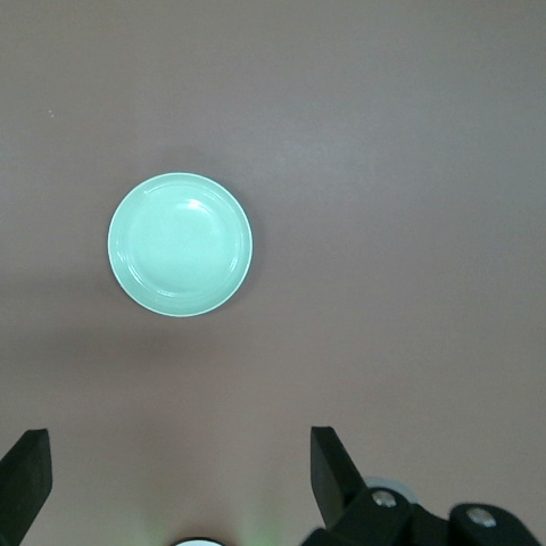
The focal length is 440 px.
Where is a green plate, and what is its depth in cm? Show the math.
Location: (181, 243)
Edges: (107, 245), (251, 245)
Size in the image = 251 - 107 = 144 px
Actual size: about 19.9 cm
Distance = focal length * actual size / size in the image = 440 * 19.9 / 144 = 60.8 cm
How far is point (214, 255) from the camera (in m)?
0.627
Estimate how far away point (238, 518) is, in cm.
69.0
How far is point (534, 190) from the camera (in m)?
0.603
